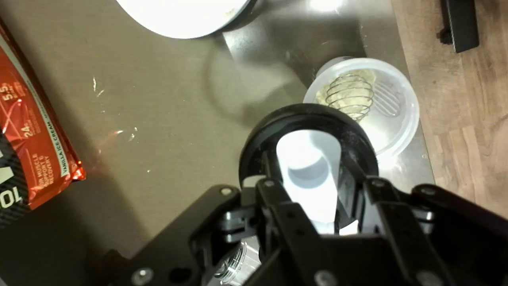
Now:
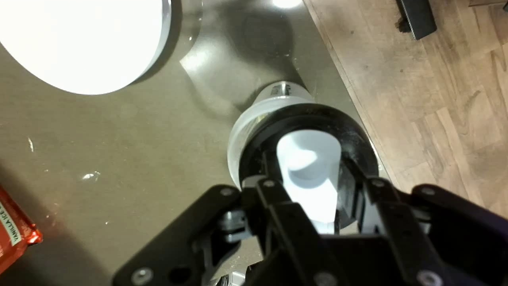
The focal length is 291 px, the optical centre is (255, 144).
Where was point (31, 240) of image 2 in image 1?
[75, 177]
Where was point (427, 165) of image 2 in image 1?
[443, 181]
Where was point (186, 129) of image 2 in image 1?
[245, 90]
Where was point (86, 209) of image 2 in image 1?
[132, 154]
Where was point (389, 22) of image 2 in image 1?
[431, 31]
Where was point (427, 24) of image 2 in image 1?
[469, 39]
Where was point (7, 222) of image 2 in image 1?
[60, 154]
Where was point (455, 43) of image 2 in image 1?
[494, 62]
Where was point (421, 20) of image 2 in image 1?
[464, 34]
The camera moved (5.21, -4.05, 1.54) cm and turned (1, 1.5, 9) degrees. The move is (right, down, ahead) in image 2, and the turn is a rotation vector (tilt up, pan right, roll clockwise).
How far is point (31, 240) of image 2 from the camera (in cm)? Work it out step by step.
Match in image 1: (75, 177)
Lens distortion: small
Without the rotation = (75, 177) rotated by (-1, -1.5, -9) degrees = (72, 212)
Parallax in x = 72 − 31 = 41 px
Pixels from centre = 72 − 255 = -183 px
Depth = (focal length × move right − pixels from centre × move ahead) ÷ parallax = (291 × 5.21 − (-183) × 1.54) ÷ 41 = (1516.11 − (-281.82)) ÷ 41 = 1797.93 ÷ 41 = 43.9 cm
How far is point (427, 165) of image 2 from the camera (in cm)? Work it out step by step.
Match in image 1: (443, 181)
Lens distortion: small
Without the rotation = (443, 181) rotated by (-1, -1.5, -9) degrees = (436, 157)
Parallax in x = 436 − 427 = 9 px, too small to triangulate
Depth ≈ 140.5 cm
